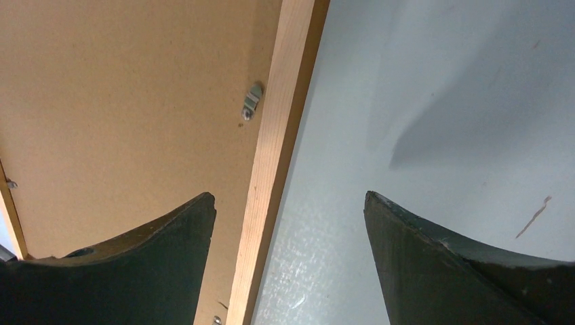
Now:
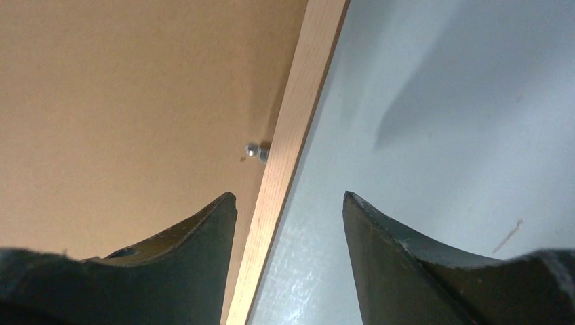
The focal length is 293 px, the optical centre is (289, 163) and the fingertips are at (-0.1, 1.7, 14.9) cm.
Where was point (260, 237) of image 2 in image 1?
[257, 208]
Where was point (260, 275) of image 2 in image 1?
[259, 254]
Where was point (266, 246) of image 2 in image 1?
[263, 218]
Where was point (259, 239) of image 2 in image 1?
[257, 210]
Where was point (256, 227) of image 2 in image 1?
[253, 195]
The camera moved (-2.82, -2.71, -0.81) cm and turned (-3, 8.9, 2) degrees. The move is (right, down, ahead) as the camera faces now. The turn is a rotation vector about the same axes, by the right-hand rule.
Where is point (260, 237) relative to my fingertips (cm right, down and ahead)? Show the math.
In image 1: (257, 208)
Lens distortion: small
Without the rotation = (257, 208) rotated by (3, -8.9, -2) degrees = (212, 195)
Disparity in x = 212 − 260 = -48 px
Pixels from centre = 212 − 289 = -77 px
Depth = (focal length × move right − pixels from centre × move ahead) / disparity = (293 × (-2.82) − (-77) × (-0.81)) / (-48) = (-826.26 − 62.37) / (-48) = -888.63 / (-48) = 18.5 cm
Right of the camera = (x − centre x) × depth / focal length = (260 − 289) × 18.5 / 293 = -1.8 cm
Down from the camera = (y − centre y) × depth / focal length = (237 − 163) × 18.5 / 293 = 4.7 cm
Offset = (right, down, depth) − fingertips = (-1.8, 4.7, 18.5) − (-0.1, 1.7, 14.9) = (-1.7, 3.0, 3.6) cm
Would closing now pinch that exact spot? no
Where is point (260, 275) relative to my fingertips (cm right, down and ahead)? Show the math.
In image 1: (259, 254)
Lens distortion: small
Without the rotation = (259, 254) rotated by (3, -8.9, -2) degrees = (216, 241)
Disparity in x = 216 − 260 = -44 px
Pixels from centre = 216 − 289 = -73 px
Depth = (focal length × move right − pixels from centre × move ahead) / disparity = (293 × (-2.82) − (-73) × (-0.81)) / (-44) = (-826.26 − 59.13) / (-44) = -885.39 / (-44) = 20.1 cm
Right of the camera ≈ -2.1 cm
Down from the camera ≈ 7.8 cm
Offset = (right, down, depth) − fingertips = (-2.1, 7.8, 20.1) − (-0.1, 1.7, 14.9) = (-2.0, 6.1, 5.2) cm
Would closing now pinch that exact spot? no
